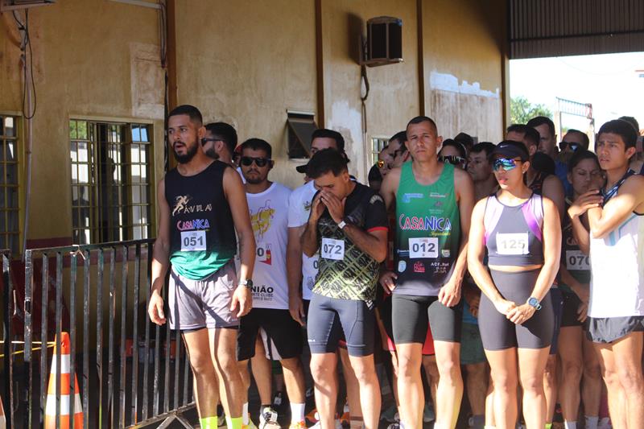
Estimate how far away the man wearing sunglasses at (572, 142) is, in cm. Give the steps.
Opposite edges: (558, 143), (589, 143)
Actual size ≈ 25.7 cm
Size in pixels = 589 − 558 = 31 px
Focal length ≈ 860 px
Depth = focal length × actual size ÷ size in pixels = 860 × 25.7 ÷ 31 = 713.0 cm
